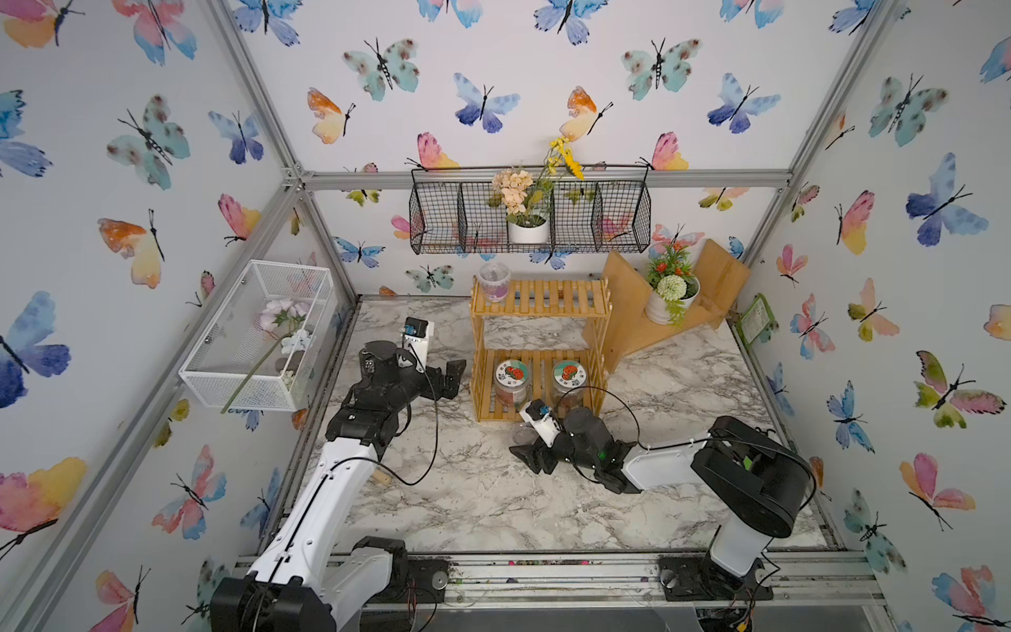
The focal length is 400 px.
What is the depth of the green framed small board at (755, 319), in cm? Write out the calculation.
Actual size ≈ 12.0 cm
Edge pixels: (740, 334), (770, 304)
Apparent size = √((770 − 740)² + (334 − 304)²) = 42 px
Distance = focal length × actual size / apparent size = 400 × 12.0 / 42 = 114.3 cm
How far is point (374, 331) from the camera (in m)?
1.16
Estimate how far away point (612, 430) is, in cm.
95.4
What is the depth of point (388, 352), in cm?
59.4
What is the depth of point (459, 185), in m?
0.95
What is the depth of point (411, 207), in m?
0.90
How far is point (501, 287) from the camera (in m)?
0.80
